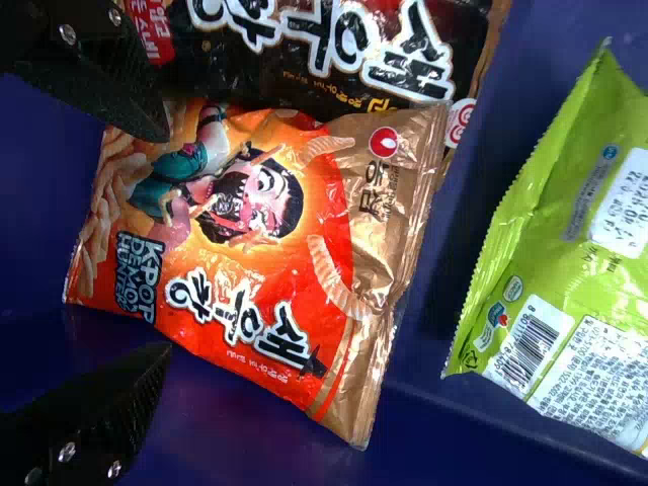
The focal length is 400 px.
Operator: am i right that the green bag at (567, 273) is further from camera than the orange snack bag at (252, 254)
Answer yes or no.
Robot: No
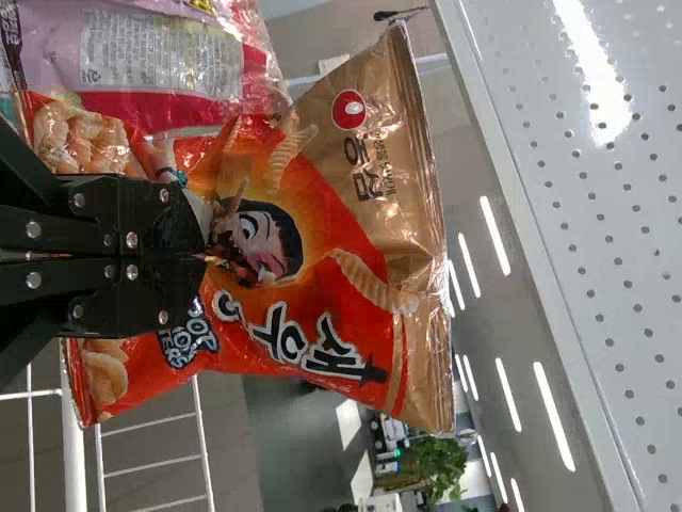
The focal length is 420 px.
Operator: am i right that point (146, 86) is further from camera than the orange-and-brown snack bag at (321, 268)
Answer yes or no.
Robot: Yes
